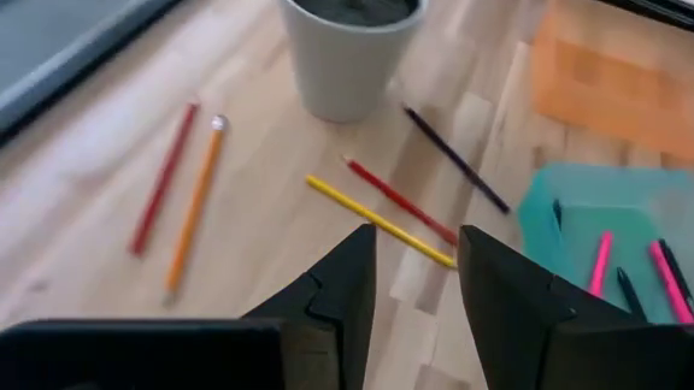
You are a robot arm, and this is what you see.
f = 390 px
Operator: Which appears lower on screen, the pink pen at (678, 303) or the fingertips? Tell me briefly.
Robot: The pink pen at (678, 303) is lower in the photo.
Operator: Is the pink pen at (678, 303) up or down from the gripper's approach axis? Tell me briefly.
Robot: Go down.
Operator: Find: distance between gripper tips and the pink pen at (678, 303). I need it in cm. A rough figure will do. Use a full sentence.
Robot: The gap between the jaw tips and the pink pen at (678, 303) is about 42 centimetres.
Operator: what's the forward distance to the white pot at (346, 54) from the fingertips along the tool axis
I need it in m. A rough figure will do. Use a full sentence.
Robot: Along the tool axis, the white pot at (346, 54) sits beyond the tool tip by 0.25 metres.
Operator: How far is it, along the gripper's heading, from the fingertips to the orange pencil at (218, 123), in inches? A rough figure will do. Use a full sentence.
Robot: Ignoring sideways offset, the orange pencil at (218, 123) is ahead of the fingertips along the gripper's axis by 12 inches.
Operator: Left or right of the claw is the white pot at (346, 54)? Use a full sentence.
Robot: From the hand's current position, the white pot at (346, 54) is to the left.
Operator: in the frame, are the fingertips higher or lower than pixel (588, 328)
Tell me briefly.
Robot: In the frame, the fingertips appear higher than pixel (588, 328).
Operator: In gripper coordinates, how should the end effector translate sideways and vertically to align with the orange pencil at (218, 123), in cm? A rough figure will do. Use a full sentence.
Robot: The gripper should go 19 centimetres to the left and 3 centimetres down.
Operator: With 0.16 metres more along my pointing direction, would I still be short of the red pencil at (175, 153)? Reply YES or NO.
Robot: YES
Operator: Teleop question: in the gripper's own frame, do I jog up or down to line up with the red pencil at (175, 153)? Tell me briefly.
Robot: It's down in the gripper's frame.
